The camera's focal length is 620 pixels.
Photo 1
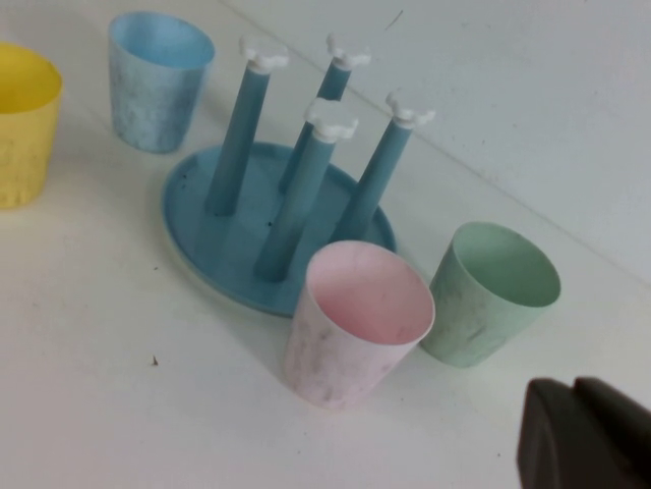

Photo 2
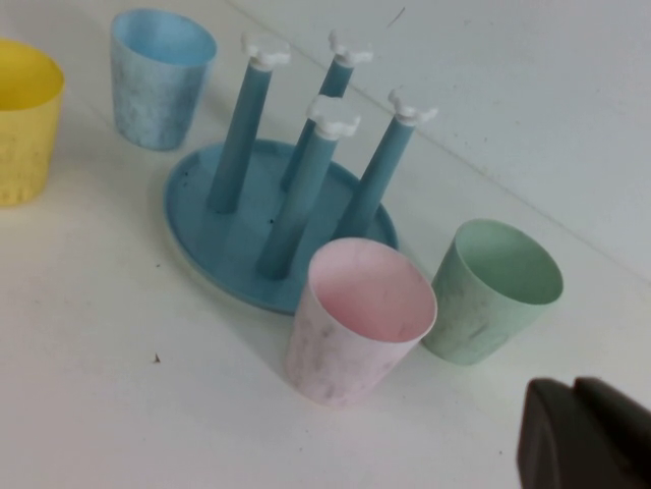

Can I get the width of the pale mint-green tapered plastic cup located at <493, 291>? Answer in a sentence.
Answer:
It measures about 0.069 meters.
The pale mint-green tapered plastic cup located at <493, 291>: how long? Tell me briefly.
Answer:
Somewhere around 0.103 meters.
